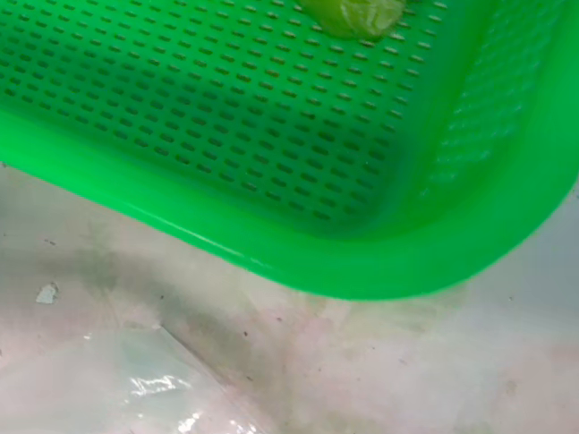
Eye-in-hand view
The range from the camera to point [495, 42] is twenty-nine centimetres.
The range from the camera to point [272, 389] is twenty-eight centimetres.
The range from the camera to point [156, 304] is twenty-eight centimetres.
